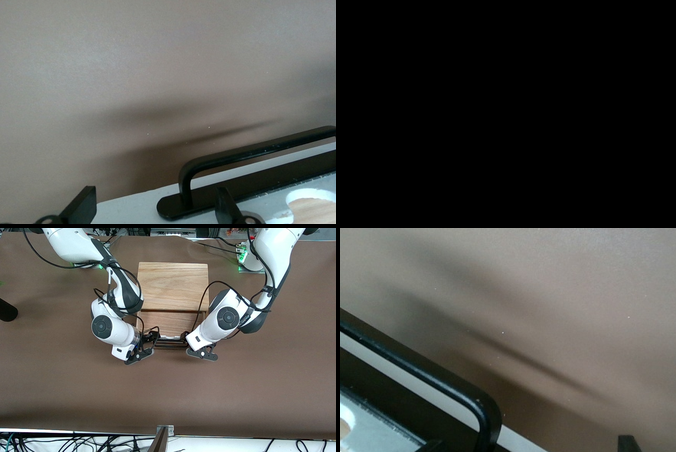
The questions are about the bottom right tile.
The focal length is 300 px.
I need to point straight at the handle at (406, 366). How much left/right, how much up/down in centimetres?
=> Roughly 6.3 cm to the left and 4.4 cm up.
